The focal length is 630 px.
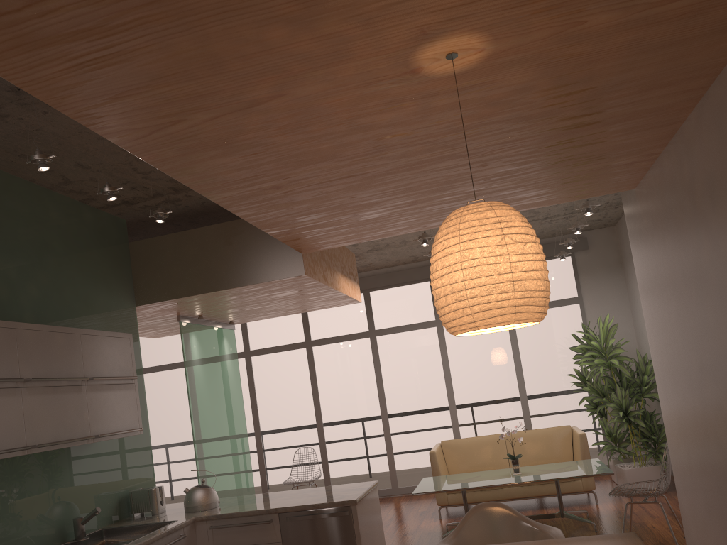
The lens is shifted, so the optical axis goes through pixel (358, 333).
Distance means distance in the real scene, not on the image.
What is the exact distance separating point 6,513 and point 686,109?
4410 millimetres

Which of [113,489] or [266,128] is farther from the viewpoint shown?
[113,489]

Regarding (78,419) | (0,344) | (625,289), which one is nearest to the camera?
(0,344)

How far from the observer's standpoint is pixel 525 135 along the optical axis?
3.24 metres

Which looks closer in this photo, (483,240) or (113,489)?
(483,240)

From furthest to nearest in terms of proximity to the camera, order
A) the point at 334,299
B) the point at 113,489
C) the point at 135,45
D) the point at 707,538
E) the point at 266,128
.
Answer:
the point at 334,299
the point at 113,489
the point at 707,538
the point at 266,128
the point at 135,45

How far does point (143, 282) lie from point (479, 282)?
4.11m

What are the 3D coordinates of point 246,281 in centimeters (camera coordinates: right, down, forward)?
(-94, -44, 525)

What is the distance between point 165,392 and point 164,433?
654 millimetres

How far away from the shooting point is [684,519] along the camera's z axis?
4.74 meters

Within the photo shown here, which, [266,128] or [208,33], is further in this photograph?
[266,128]

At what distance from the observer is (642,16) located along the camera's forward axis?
7.36ft

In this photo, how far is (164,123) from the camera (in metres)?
2.53

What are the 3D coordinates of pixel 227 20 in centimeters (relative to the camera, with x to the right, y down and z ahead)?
(-40, -96, 192)

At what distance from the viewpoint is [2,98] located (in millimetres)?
3289

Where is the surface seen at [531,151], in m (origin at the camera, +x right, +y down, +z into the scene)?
(0.96, -1.01, 3.49)

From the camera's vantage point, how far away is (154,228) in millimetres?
5882

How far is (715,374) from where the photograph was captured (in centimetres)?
352

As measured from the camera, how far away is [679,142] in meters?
3.49

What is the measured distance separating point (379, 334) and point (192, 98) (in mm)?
7220

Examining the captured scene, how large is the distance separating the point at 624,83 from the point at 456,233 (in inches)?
52.0

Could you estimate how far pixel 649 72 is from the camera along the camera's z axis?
271 centimetres

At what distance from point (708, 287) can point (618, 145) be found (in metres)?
0.94
